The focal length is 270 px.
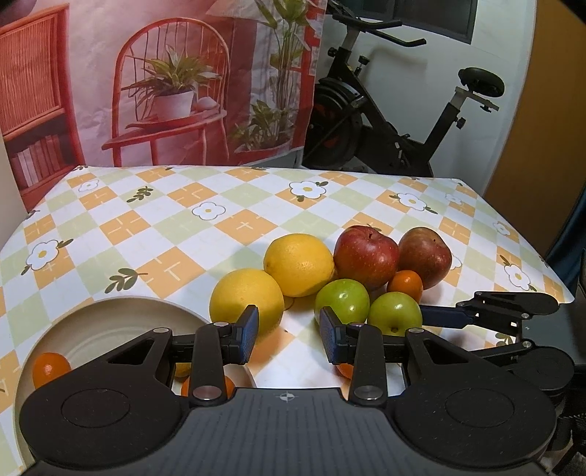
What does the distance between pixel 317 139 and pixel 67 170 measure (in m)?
1.175

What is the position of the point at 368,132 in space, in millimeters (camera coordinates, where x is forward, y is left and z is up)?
(1212, -395, 561)

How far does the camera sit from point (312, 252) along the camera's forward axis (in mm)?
232

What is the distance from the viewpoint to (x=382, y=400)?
0.056 metres

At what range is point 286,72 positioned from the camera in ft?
3.221

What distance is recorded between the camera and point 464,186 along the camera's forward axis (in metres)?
0.548

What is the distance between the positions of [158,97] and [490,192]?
1084mm

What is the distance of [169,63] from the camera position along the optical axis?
0.614 m

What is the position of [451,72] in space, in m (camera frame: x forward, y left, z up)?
(0.970, -0.815, 0.872)

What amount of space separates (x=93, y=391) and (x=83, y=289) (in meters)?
0.236

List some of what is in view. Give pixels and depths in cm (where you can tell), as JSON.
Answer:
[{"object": "printed backdrop", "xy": [165, 84], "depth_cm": 65.0}, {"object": "exercise bike", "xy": [381, 121]}]

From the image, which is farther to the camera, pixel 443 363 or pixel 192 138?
pixel 192 138

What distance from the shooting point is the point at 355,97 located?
1.130 metres

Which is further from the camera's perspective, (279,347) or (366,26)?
(366,26)

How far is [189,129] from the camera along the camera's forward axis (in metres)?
0.806

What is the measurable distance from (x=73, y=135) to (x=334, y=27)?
4.066 ft

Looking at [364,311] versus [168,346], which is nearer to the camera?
[168,346]

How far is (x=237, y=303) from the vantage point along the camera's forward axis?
0.181m
